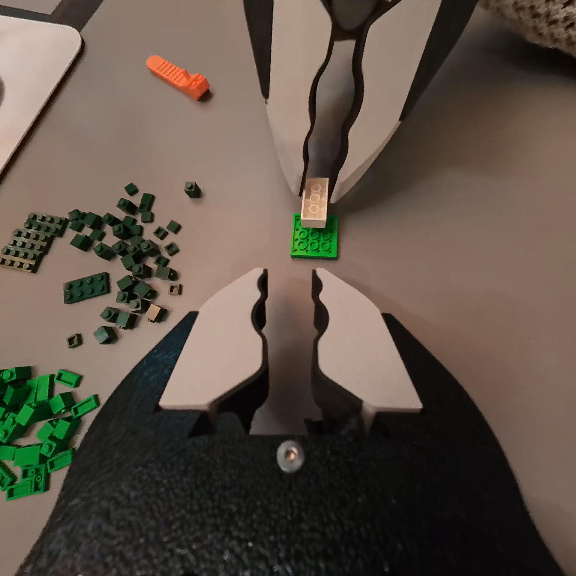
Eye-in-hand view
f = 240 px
I want to know how far the surface at 193,35 is from the surface at 270,20.
(A) 202mm
(B) 142mm
(A) 202mm
nearer the camera? the surface at 122,244 or the surface at 424,484
(A) the surface at 122,244
(B) the surface at 424,484
(B) the surface at 424,484
Find the depth of the surface at 442,138.
(A) 327mm
(B) 190mm
(B) 190mm
What distance is the surface at 456,128 from the camera at?
(A) 118mm
(B) 191mm
(B) 191mm
Need the closer of the surface at 193,35 and the surface at 270,20 to the camera.
(A) the surface at 270,20
(B) the surface at 193,35
(A) the surface at 270,20
Guess how far the surface at 208,124 is from the lens.
(A) 97mm
(B) 142mm
(C) 208mm
(C) 208mm
The surface at 456,128 and the surface at 208,124: distance?
(A) 203mm
(B) 97mm
(C) 424mm
(A) 203mm
